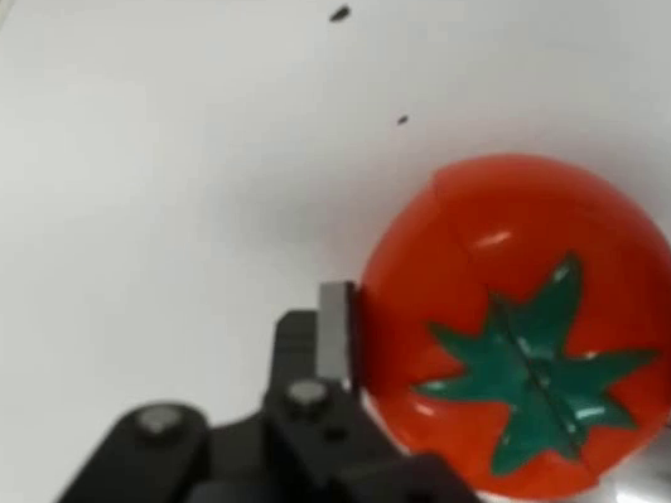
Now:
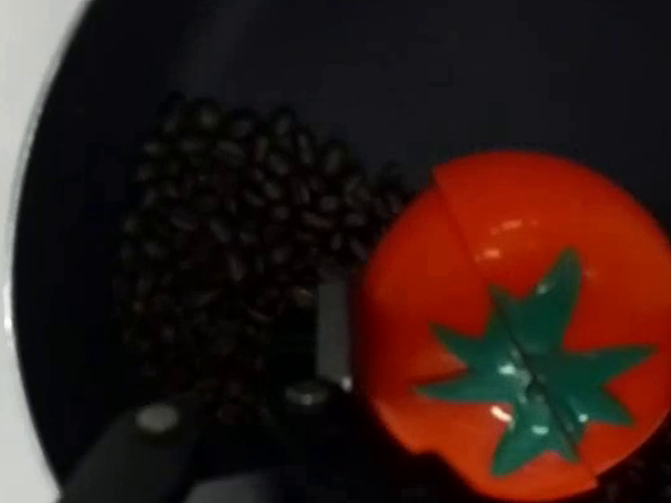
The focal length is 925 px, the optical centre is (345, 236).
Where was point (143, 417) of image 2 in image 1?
on the gripper
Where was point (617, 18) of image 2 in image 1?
out of view
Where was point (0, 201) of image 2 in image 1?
out of view
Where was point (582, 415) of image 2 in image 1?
moved
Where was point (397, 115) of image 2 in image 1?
out of view
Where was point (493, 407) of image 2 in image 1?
moved
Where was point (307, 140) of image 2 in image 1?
out of view
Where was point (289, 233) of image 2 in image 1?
out of view
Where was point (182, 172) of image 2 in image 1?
out of view
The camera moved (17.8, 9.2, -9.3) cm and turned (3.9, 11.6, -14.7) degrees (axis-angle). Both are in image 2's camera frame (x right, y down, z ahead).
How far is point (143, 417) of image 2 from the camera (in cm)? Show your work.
Match in image 1: it moves with the camera, so can't triangulate
Depth by eye ~ 11.5 cm
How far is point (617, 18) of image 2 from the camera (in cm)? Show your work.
Match in image 1: out of view, so can't triangulate
Depth by eye ~ 28.6 cm
